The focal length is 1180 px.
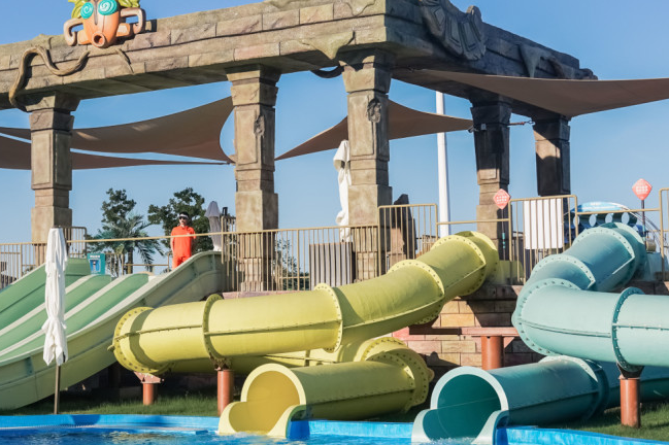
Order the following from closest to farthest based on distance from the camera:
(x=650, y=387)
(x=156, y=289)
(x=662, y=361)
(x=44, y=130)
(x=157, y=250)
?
1. (x=662, y=361)
2. (x=650, y=387)
3. (x=156, y=289)
4. (x=44, y=130)
5. (x=157, y=250)

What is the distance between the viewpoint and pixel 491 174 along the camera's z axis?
24302 mm

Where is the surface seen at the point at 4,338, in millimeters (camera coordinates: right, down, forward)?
(-5510, 1953, 19328)

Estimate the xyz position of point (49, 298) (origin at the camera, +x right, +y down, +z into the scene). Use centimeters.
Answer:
(-404, 108, 1647)

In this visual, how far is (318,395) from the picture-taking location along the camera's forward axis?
14.8 m

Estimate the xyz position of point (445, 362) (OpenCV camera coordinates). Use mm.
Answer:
(1602, 2034, 17614)

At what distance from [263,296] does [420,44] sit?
221 inches

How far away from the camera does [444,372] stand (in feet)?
58.1

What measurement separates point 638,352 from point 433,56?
8.86 metres

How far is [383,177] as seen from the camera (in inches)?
803

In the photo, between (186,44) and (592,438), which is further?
(186,44)

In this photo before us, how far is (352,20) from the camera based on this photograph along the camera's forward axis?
20.0m

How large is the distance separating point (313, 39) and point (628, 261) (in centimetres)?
695

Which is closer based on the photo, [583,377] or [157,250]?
[583,377]

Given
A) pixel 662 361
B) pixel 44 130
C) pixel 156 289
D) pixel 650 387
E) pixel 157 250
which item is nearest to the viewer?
pixel 662 361

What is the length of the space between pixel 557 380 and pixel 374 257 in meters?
5.64

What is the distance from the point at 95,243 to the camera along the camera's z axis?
2369cm

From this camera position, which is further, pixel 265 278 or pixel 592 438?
pixel 265 278

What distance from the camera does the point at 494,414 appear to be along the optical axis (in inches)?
542

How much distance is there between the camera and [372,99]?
66.3 feet

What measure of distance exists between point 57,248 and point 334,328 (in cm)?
429

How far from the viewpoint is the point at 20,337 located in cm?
1933

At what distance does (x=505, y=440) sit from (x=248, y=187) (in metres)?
8.77
